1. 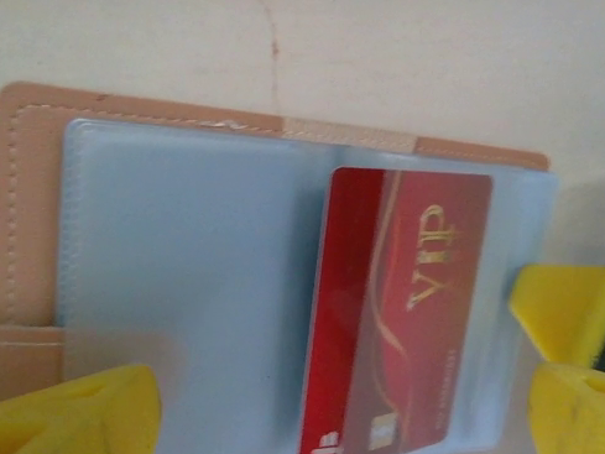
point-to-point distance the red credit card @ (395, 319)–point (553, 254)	92mm
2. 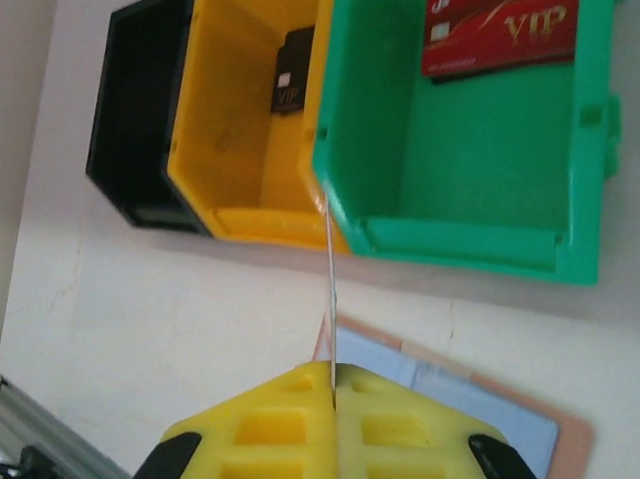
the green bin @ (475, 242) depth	195mm
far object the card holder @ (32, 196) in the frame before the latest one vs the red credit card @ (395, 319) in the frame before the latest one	The red credit card
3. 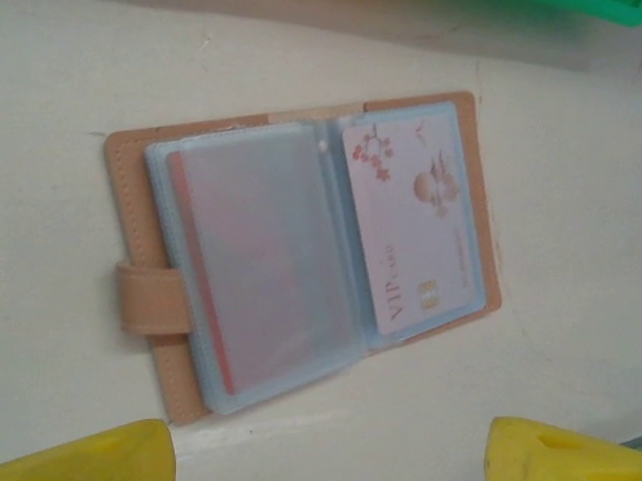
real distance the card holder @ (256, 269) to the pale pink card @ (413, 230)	72mm
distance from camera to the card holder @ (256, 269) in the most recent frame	186mm
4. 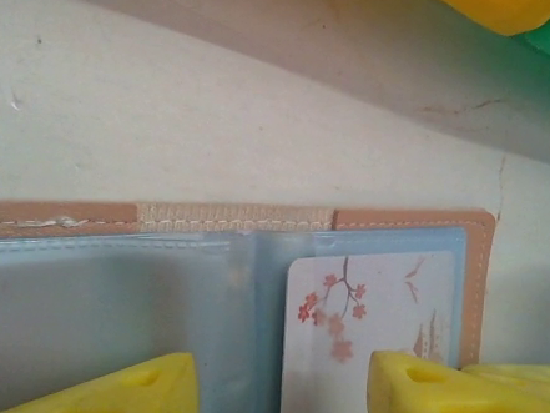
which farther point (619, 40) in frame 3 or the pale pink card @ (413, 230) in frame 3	Point (619, 40) in frame 3
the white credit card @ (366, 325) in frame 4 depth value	121mm
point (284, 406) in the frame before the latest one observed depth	200mm
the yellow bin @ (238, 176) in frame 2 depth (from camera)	318mm
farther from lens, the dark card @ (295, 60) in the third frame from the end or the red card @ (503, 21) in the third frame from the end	The dark card
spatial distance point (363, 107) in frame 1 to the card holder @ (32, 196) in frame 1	82mm
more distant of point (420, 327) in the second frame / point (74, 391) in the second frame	Point (74, 391) in the second frame
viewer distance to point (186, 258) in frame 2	393mm
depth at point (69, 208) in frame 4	89mm
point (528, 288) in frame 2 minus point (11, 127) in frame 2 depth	-455mm
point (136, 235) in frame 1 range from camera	108mm
